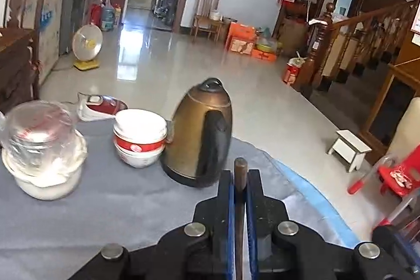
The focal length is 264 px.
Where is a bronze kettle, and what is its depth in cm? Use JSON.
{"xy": [199, 135], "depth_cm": 52.8}
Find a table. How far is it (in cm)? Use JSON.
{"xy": [63, 227], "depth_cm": 36.9}
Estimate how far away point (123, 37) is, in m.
3.53
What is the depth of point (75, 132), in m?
0.44
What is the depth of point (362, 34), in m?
3.16
